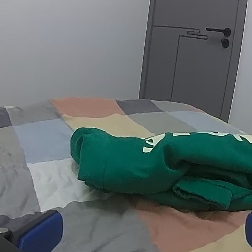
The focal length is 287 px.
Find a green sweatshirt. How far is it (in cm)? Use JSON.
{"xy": [193, 171], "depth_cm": 53.6}
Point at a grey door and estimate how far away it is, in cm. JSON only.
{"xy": [193, 12], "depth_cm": 170.7}
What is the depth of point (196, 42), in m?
1.730
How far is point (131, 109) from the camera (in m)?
1.058
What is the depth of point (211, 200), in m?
0.496
